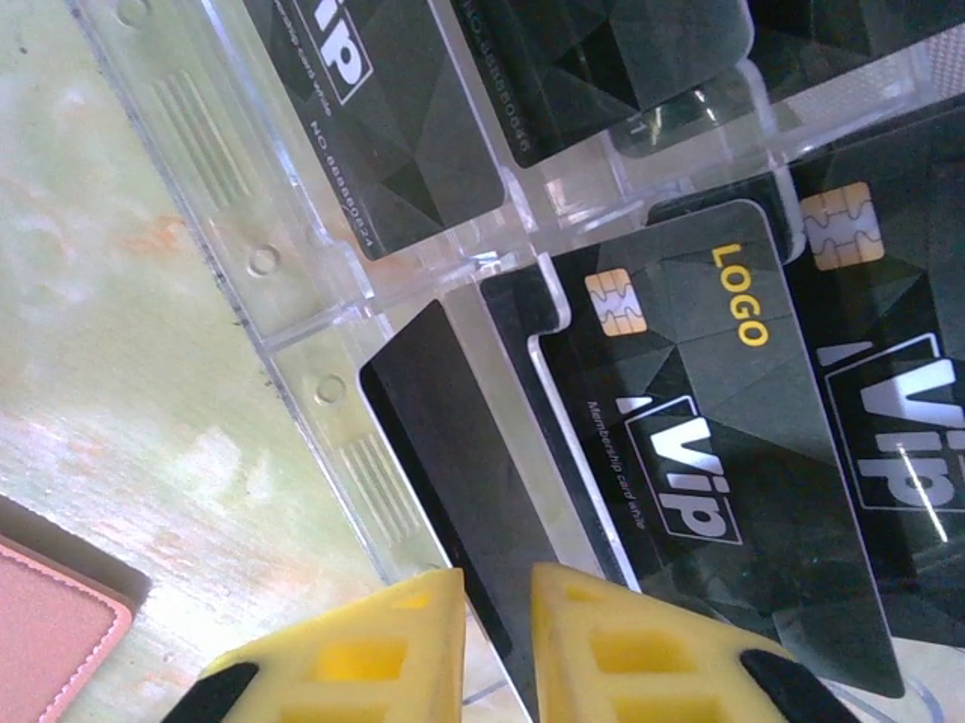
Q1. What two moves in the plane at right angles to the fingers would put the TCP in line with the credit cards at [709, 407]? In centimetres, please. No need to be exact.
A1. 3 centimetres to the right; 3 centimetres up

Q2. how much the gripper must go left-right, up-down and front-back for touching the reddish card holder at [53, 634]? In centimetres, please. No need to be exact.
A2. 11 centimetres to the left; 5 centimetres down; 4 centimetres forward

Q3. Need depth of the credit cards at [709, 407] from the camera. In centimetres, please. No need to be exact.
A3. Roughly 9 centimetres

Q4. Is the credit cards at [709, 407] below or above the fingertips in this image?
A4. Above

